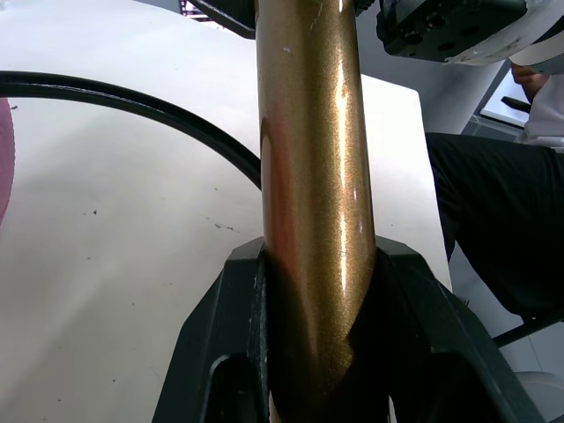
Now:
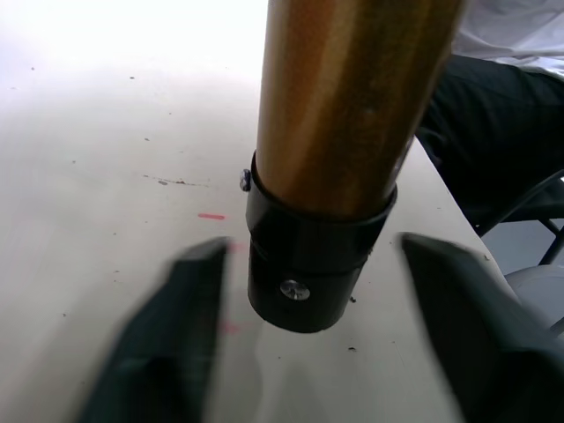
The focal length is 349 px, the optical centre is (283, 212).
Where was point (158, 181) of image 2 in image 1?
[215, 223]
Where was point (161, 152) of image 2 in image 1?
[222, 203]
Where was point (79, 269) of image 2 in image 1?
[146, 280]
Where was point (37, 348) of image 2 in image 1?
[110, 325]
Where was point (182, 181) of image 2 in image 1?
[232, 228]
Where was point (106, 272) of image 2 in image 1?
[161, 286]
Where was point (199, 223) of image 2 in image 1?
hidden
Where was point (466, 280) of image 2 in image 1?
on the gripper
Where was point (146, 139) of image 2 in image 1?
[214, 190]
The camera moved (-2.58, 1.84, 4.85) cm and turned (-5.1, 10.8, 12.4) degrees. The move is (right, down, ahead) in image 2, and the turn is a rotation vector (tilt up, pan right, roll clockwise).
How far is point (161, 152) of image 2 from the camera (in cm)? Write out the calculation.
In image 1: (222, 203)
Lens distortion: small
Corrected for the turn = (222, 203) rotated by (5.1, -10.8, -12.4) degrees = (147, 192)
Disparity in y = 192 - 152 = 40 px
Pixels from centre = 192 - 212 = -20 px
Depth = (focal length × move down - pixels from centre × move ahead) / disparity = (349 × 1.84 - (-20) × 4.85) / 40 = (642.16 - (-97)) / 40 = 739.16 / 40 = 18.5 cm
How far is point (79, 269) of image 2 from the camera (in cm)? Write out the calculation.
In image 1: (146, 280)
Lens distortion: small
Corrected for the turn = (146, 280) rotated by (5.1, -10.8, -12.4) degrees = (83, 290)
Disparity in y = 290 - 269 = 21 px
Pixels from centre = 290 - 212 = 78 px
Depth = (focal length × move down - pixels from centre × move ahead) / disparity = (349 × 1.84 - 78 × 4.85) / 21 = (642.16 - 378.3) / 21 = 263.86 / 21 = 12.6 cm
